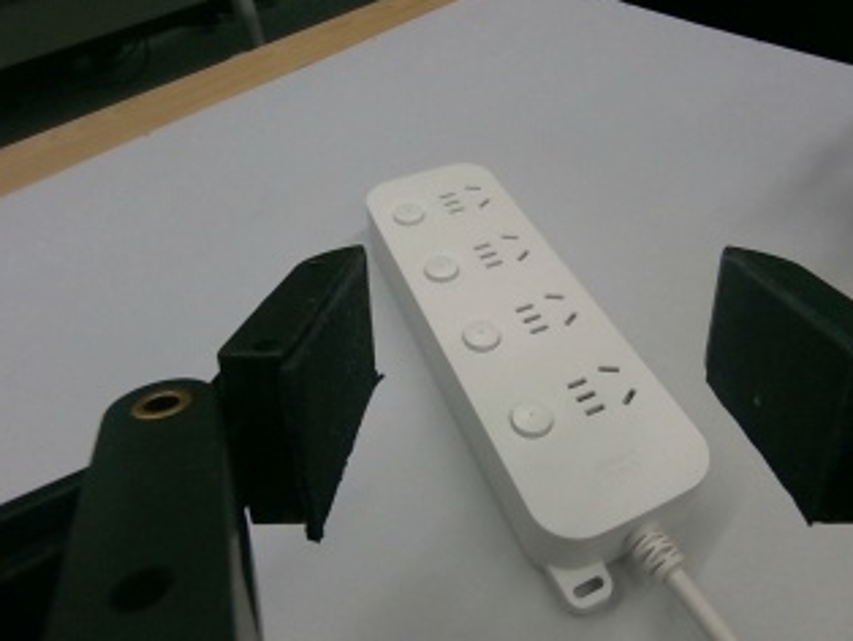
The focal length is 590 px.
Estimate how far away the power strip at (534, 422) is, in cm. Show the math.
True size ≈ 7.4 cm
Edge pixels: (472, 455), (646, 365)
Size in the image = √((646 − 472)² + (455 − 365)²) = 196 px
Depth = focal length × true size ÷ size in the image = 590 × 7.4 ÷ 196 = 22.3 cm
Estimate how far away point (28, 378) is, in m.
0.261
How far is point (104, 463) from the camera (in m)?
0.063
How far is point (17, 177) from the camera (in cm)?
38.7
